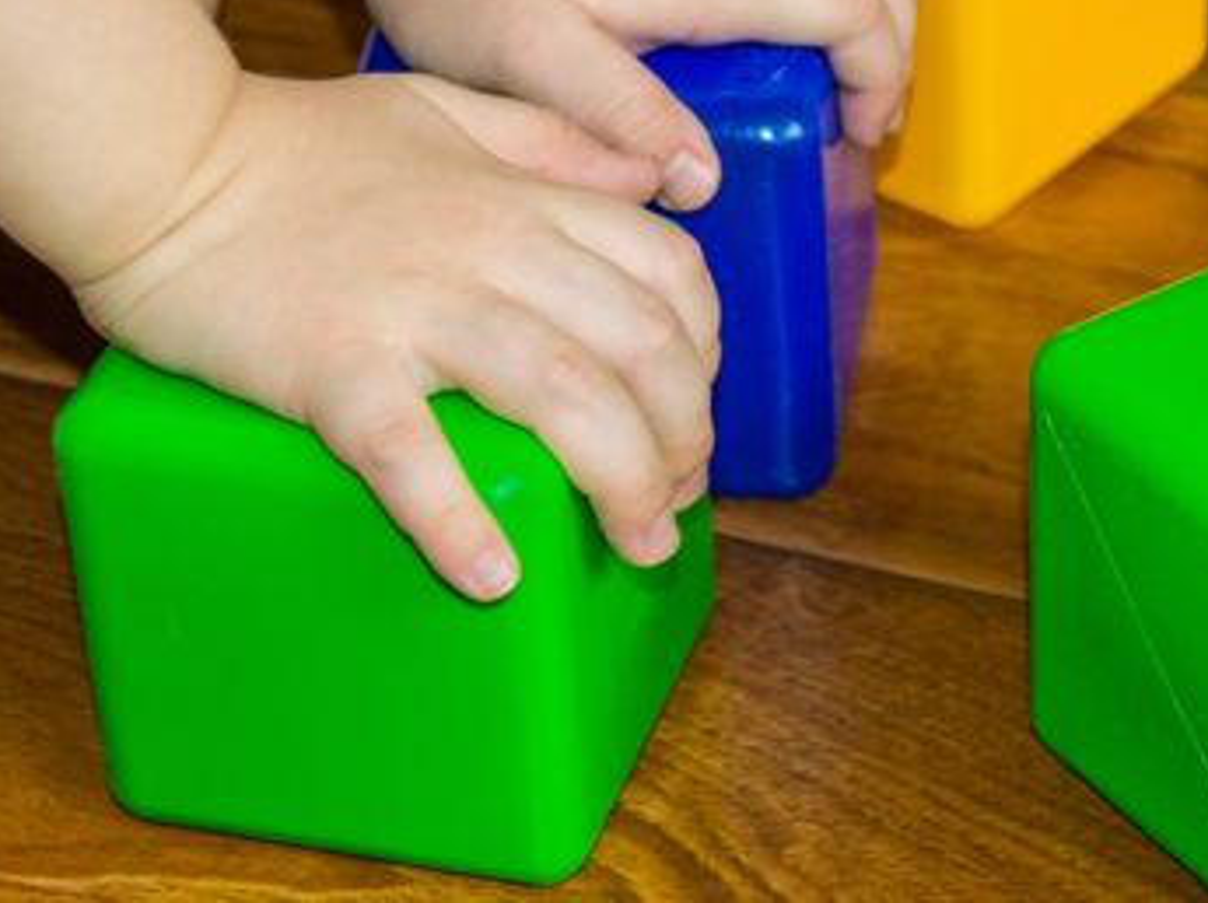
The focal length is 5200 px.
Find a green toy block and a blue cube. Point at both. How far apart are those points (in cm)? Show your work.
Green toy block: pixel (358, 638), depth ~ 75.0 cm
Blue cube: pixel (772, 253), depth ~ 81.2 cm
Gap across the image ~ 8.2 cm
Depth gap = 81.2 - 75.0 = 6.2 cm
Straight-line distance = sqrt(gap across the image**2 + depth gap**2) = sqrt(8.2**2 + 6.2**2) = 10.3 cm
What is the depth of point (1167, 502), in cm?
73.4
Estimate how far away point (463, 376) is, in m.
0.744
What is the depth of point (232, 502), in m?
0.745
